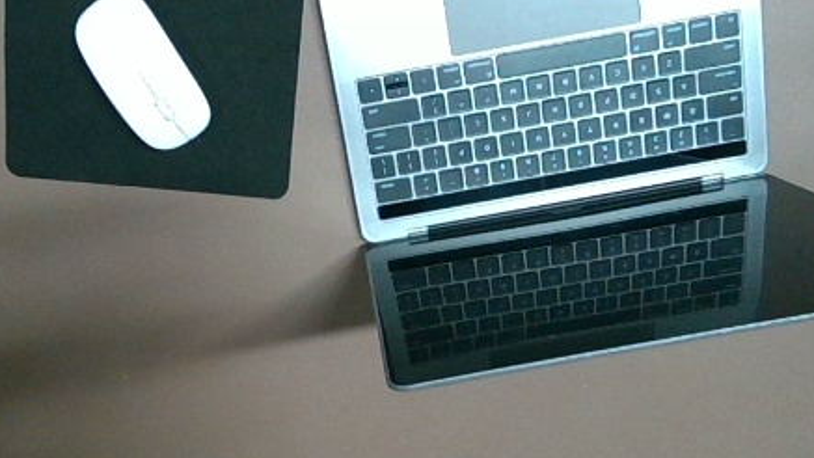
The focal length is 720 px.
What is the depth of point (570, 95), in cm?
51.1
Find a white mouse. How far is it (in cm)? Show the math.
Position in the image: (135, 64)
Edges: (96, 0), (185, 142)
Apparent size = √((185 − 96)² + (142 − 0)²) = 168 px
Real size ≈ 11.2 cm
Distance from the camera = focal length × real size ÷ apparent size = 720 × 11.2 ÷ 168 = 48.0 cm
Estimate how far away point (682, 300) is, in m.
0.369
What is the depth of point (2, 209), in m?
0.533
